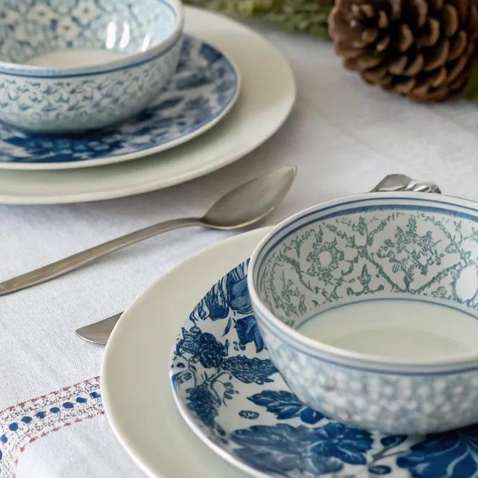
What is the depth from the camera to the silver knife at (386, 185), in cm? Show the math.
Opposite edges: (80, 337), (419, 182)
True span across the view ≈ 16.2 cm
Span in the image = √((419 − 80)² + (337 − 182)²) = 373 px
Focal length ≈ 1230 px
Distance from the camera = focal length × true span ÷ span in the image = 1230 × 16.2 ÷ 373 = 53.4 cm
